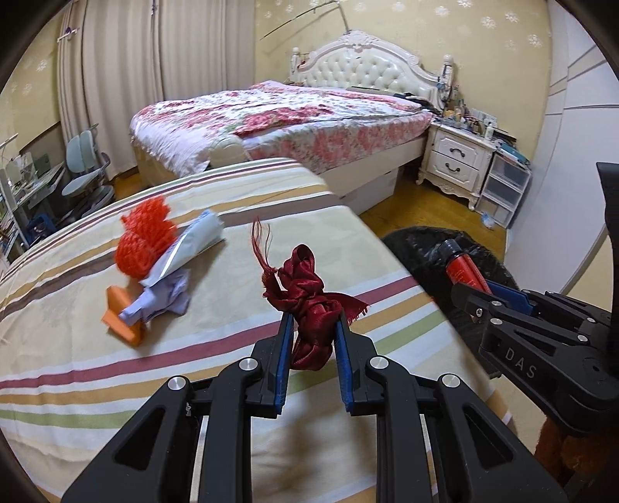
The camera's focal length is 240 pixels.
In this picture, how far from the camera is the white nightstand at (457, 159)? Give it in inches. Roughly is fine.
55 inches
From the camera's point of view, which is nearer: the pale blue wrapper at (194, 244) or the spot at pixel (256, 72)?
the pale blue wrapper at (194, 244)
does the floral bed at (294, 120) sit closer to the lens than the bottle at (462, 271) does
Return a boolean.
false
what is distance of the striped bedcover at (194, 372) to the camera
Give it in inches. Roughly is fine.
5 inches
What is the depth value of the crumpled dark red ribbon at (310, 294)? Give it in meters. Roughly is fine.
0.12 meters
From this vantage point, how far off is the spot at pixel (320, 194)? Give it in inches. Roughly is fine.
12 inches
